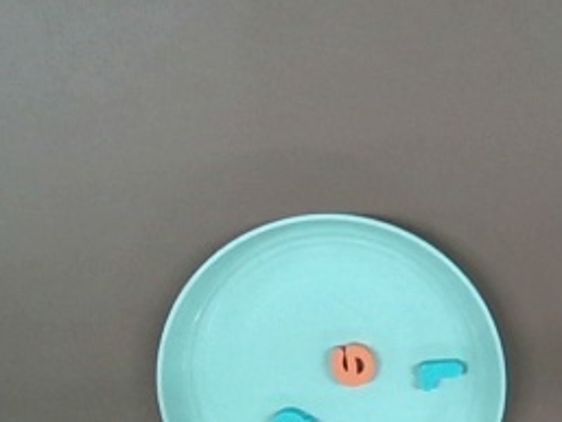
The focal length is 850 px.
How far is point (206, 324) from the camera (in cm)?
48.9
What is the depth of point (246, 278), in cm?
48.5
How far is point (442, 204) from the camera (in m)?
0.482
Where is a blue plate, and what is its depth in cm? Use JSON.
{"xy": [335, 377], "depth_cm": 49.6}
